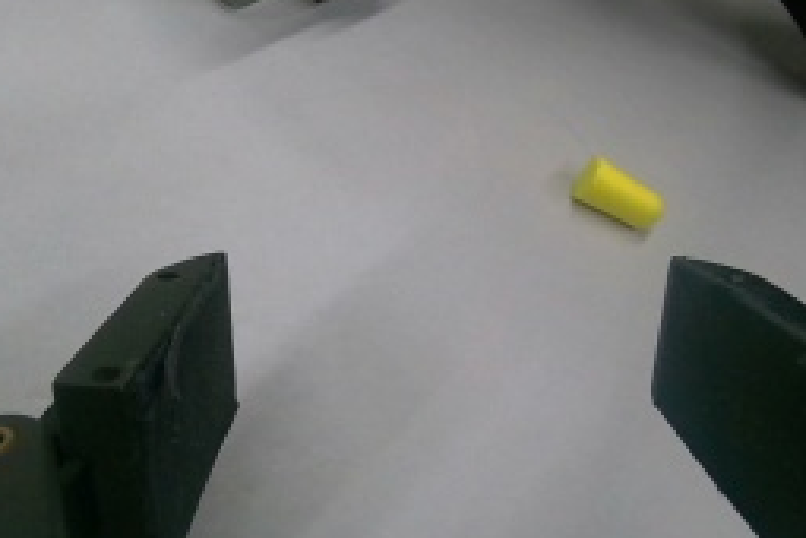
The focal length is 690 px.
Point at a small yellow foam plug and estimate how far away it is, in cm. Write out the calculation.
Position in the image: (605, 191)
Edge pixels: (579, 174), (658, 214)
Apparent span = √((658 − 579)² + (214 − 174)²) = 89 px
True span ≈ 2.4 cm
Depth = focal length × true span ÷ apparent span = 690 × 2.4 ÷ 89 = 18.6 cm
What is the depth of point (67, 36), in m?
0.162
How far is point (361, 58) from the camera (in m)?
0.193
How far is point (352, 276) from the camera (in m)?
0.156
